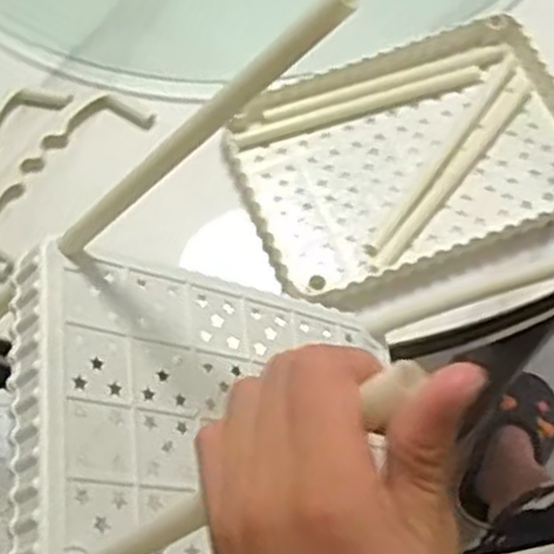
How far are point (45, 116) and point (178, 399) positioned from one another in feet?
1.319

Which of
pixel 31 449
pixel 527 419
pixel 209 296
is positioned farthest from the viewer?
pixel 527 419

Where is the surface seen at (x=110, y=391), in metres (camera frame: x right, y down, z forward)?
(-0.087, 0.060, 0.450)

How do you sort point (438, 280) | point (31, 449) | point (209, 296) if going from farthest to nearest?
point (438, 280)
point (209, 296)
point (31, 449)

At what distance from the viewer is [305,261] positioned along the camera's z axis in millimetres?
716

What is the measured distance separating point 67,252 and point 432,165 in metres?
0.403

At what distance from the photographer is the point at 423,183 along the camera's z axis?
2.515ft

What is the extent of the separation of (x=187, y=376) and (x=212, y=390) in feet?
0.059

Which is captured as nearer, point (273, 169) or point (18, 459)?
point (18, 459)

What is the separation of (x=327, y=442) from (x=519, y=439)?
1154mm

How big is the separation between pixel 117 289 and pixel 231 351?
0.081 m

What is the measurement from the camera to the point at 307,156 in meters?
0.773

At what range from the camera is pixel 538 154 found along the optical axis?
77.9cm

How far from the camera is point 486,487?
1.331 metres

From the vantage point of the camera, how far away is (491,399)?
55.25 inches

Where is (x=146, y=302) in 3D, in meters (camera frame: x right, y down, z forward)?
(-0.074, 0.015, 0.491)

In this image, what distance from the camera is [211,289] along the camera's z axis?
530mm

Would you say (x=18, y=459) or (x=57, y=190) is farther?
(x=57, y=190)

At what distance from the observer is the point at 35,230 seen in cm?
74.3

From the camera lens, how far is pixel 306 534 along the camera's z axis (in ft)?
0.792

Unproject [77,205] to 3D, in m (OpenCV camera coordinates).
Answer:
(-0.179, -0.064, 0.767)

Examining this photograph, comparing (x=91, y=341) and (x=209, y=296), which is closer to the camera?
(x=91, y=341)

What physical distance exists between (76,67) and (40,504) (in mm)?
513
